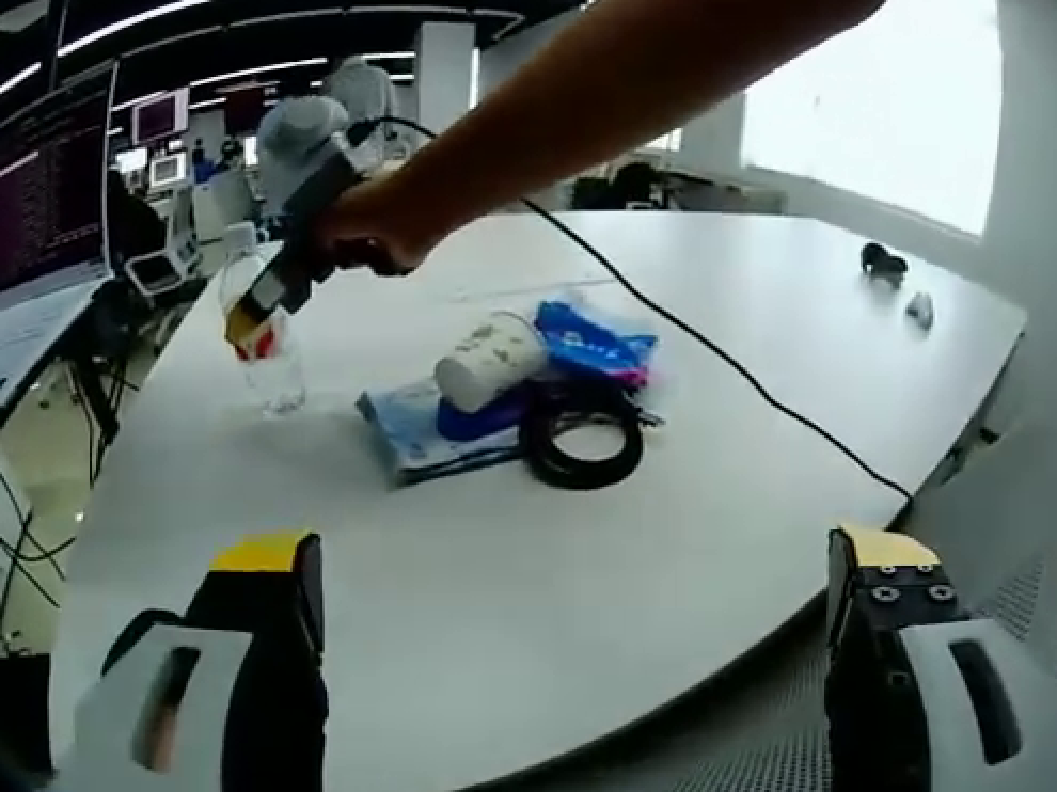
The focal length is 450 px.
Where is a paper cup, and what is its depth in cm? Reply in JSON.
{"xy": [500, 355], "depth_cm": 37.3}
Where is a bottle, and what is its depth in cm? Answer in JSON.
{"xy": [272, 366], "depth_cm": 35.0}
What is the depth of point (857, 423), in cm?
40.8
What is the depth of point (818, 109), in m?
2.186
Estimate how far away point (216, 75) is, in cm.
412.6
